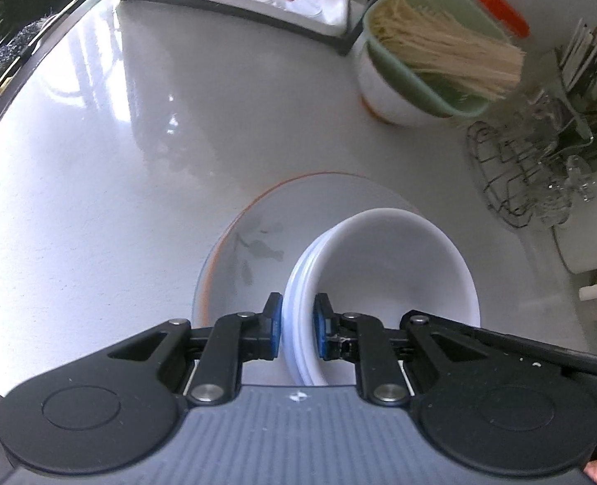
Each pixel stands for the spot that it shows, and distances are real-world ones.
- pixel <44, 120> / pixel <490, 74> distance: 39.1 centimeters
- true distance pixel <456, 27> to pixel <502, 230>: 26.0 centimeters
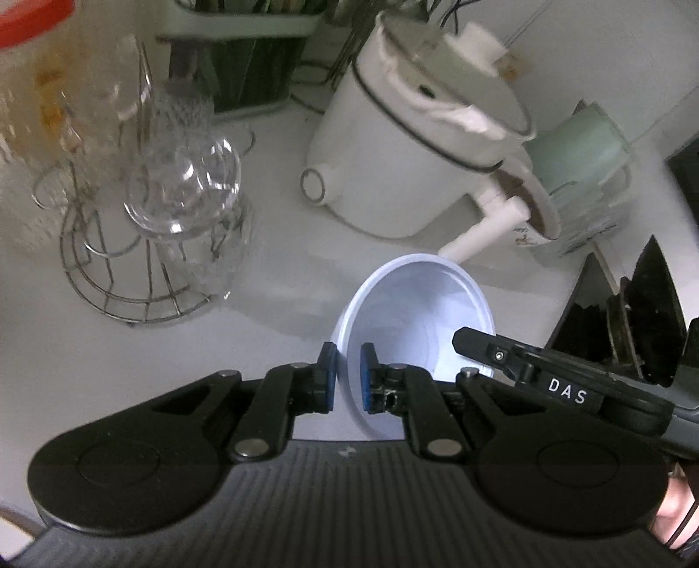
- pixel <396, 136> / pixel <251, 109> distance: 19.7 centimeters
- true distance pixel <395, 527> to pixel <543, 331>: 47.1 centimeters
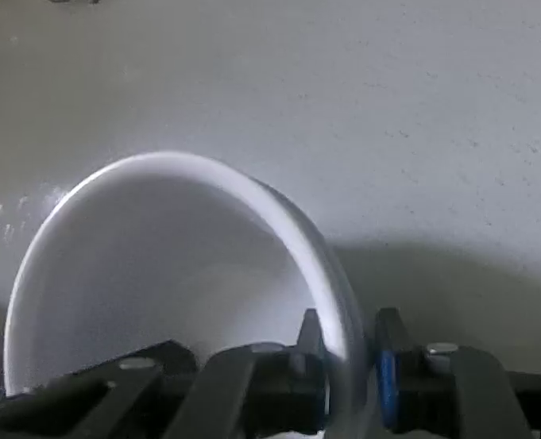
- pixel <515, 267> / pixel <100, 1> distance: 25.8 centimeters
- true distance pixel <326, 92> to pixel <281, 174>: 3.4 centimeters
